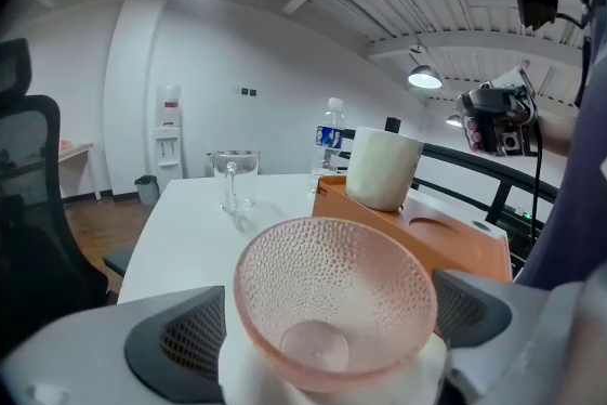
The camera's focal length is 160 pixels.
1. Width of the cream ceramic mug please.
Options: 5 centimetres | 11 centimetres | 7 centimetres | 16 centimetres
7 centimetres
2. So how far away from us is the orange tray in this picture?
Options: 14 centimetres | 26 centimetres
14 centimetres
